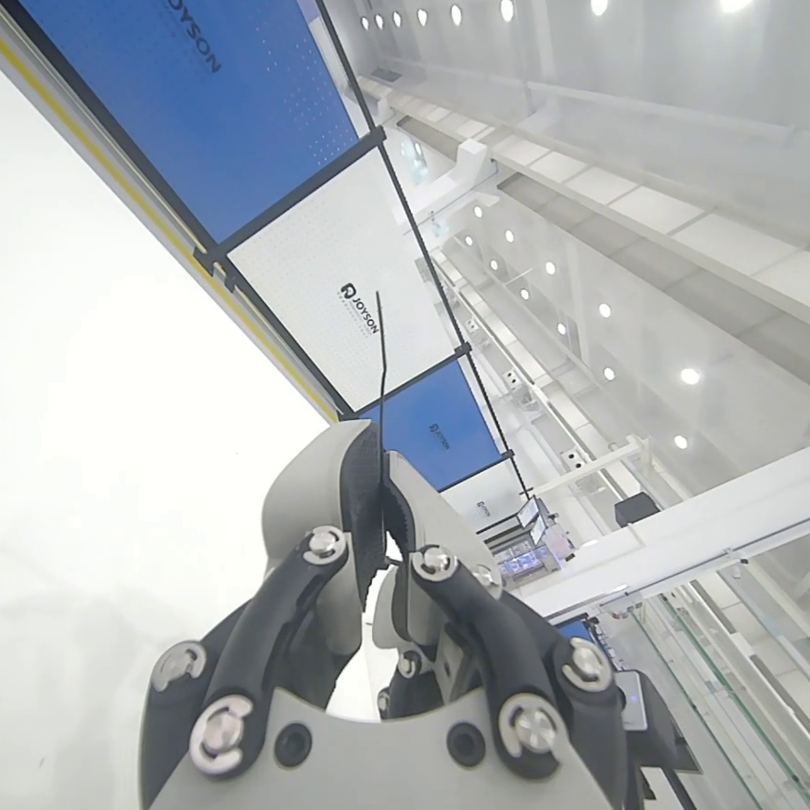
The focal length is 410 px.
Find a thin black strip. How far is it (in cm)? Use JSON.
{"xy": [375, 135], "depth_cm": 182.6}
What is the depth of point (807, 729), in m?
4.13
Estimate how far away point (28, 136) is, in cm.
29.0
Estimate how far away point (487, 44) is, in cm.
611.2
